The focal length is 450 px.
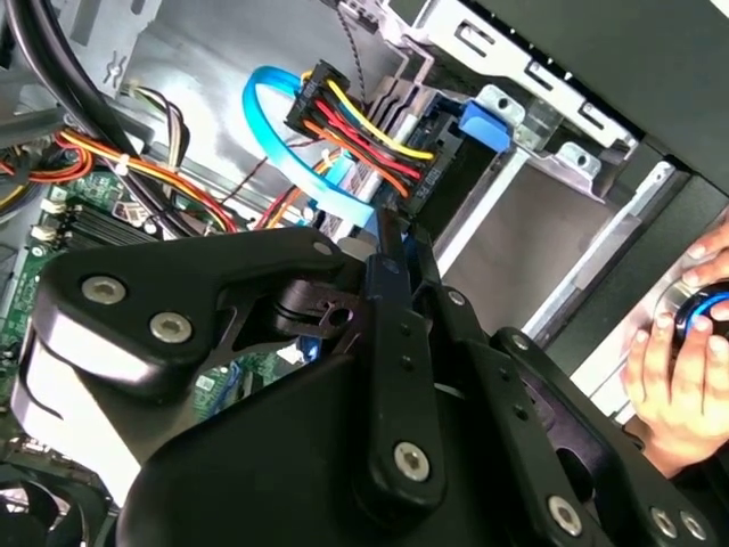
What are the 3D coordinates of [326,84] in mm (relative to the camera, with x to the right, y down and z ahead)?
(-12, -62, 150)

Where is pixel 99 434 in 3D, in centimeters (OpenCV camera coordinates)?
(-4.0, 2.5, 6.7)

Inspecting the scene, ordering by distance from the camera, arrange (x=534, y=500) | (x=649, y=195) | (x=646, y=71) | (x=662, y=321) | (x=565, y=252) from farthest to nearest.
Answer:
(x=662, y=321) → (x=565, y=252) → (x=649, y=195) → (x=646, y=71) → (x=534, y=500)

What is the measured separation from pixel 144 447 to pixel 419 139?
13.3 centimetres

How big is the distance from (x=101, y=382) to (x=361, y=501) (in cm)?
4.3

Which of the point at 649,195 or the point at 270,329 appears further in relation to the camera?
the point at 649,195

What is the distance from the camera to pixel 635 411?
430 mm

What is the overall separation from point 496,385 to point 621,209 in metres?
0.102

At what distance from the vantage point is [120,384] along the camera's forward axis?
0.068 m

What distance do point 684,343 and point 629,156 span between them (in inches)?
11.41

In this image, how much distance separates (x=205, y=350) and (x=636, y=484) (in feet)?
0.266

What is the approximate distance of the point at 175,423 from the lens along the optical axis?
0.070 metres

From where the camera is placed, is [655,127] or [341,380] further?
[655,127]

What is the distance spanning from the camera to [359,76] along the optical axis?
0.931 ft

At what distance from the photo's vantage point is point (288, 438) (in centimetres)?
6.8

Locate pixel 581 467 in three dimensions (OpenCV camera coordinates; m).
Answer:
(0.048, 0.043, 0.098)

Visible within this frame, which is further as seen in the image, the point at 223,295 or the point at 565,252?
the point at 565,252

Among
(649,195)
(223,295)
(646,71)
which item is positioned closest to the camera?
(223,295)

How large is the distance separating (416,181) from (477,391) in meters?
0.084

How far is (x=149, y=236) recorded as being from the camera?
0.295m

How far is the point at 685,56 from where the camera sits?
0.426ft

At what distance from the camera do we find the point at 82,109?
0.610 feet

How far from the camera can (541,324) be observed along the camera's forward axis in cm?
17.3
